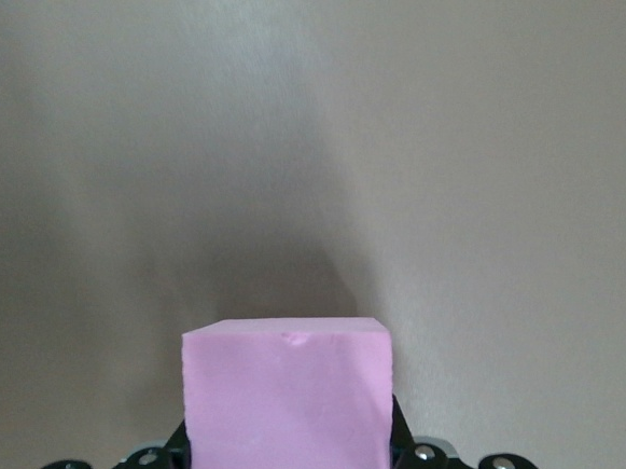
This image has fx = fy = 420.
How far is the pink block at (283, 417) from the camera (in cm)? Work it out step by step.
Actual span ≈ 5.8 cm
Endpoints: (185, 417), (391, 417)
Apparent span = 391 - 185 = 206 px
Depth = focal length · actual span / apparent span = 420 · 5.8 / 206 = 11.8 cm
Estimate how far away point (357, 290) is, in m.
0.204
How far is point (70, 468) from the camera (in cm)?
10.6
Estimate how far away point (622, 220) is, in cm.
20.9
